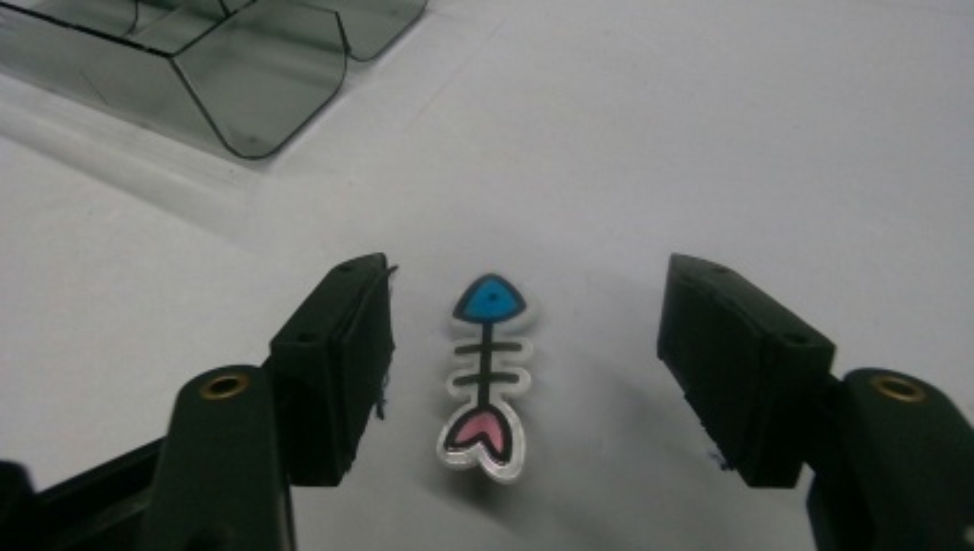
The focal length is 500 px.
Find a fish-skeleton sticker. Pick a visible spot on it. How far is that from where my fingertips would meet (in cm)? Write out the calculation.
Where the fingertips would meet: pixel (525, 304), depth: about 11.2 cm
Fish-skeleton sticker: pixel (481, 437), depth: about 9.8 cm
Ahead = object depth - fingertip depth = 9.8 - 11.2 = -1.4 cm
Right of the fingertips: about -1.0 cm
Down from the fingertips: about 2.5 cm
Straight-line distance = sqrt(ahead^2 + right^2 + down^2) = sqrt((-1.4)^2 + (-1.0)^2 + 2.5^2) = 3.0 cm
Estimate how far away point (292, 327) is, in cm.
7.0
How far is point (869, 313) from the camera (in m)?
0.120
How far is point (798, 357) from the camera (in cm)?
6.5
